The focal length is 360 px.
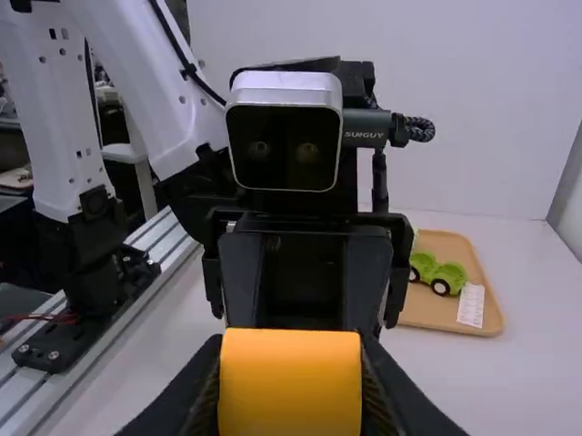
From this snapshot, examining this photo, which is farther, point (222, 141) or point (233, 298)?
point (222, 141)

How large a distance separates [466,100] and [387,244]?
66.3 cm

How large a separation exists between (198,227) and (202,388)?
0.682ft

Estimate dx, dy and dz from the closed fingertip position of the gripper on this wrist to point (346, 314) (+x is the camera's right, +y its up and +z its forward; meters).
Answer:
(0.019, 0.002, 0.033)

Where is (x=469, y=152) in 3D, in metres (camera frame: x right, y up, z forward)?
(0.366, 0.145, 0.731)

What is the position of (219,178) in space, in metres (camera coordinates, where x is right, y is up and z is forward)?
(-0.052, 0.031, 0.256)

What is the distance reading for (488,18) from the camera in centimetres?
62.2

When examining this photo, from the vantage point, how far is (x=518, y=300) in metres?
0.538

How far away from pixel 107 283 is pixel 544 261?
2.300 feet

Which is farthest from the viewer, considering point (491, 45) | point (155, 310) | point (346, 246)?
point (491, 45)

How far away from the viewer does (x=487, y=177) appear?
2.448 ft

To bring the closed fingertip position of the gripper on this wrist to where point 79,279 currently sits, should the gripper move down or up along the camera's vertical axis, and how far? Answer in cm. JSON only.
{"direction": "down", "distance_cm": 3.1}

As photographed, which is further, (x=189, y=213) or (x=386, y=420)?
(x=189, y=213)

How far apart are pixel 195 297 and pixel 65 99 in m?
0.328

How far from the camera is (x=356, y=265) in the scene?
0.142 meters

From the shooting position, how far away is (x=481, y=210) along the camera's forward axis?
2.563ft

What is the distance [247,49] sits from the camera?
73.6 centimetres

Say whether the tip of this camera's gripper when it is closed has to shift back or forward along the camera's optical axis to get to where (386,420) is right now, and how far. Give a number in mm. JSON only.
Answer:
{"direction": "back", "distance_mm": 31}

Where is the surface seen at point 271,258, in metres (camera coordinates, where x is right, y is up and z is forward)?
(-0.009, -0.016, 0.162)

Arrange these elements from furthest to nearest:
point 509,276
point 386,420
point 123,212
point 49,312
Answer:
1. point 509,276
2. point 49,312
3. point 123,212
4. point 386,420

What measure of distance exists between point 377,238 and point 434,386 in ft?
1.111

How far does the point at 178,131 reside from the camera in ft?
0.828

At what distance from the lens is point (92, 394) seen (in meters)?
0.401

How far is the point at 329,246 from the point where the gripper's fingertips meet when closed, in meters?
0.069

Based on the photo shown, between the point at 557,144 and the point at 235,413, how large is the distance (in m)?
0.831

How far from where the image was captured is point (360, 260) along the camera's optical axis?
14.4cm

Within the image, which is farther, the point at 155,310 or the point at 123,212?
the point at 155,310
